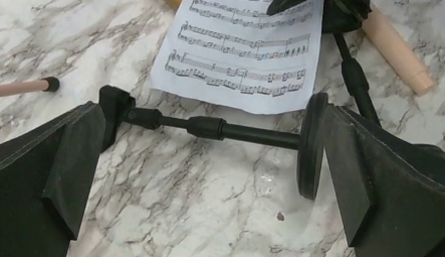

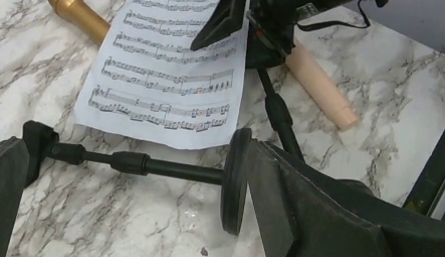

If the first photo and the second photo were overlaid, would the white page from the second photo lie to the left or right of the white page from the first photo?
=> left
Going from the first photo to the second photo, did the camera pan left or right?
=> right
